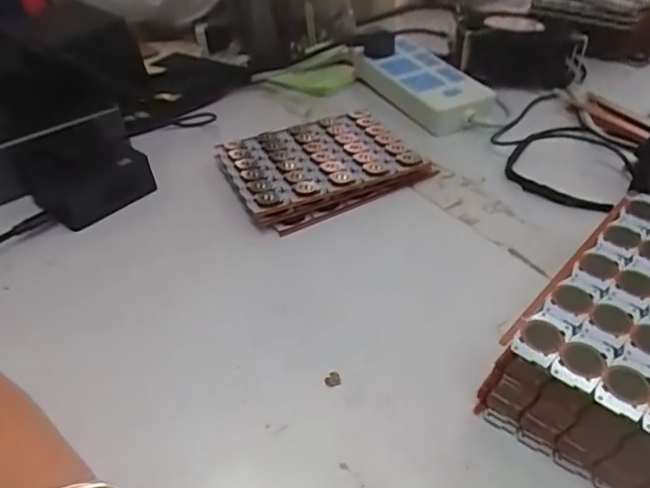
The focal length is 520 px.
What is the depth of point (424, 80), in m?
0.52
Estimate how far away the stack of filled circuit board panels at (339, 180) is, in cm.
43.9
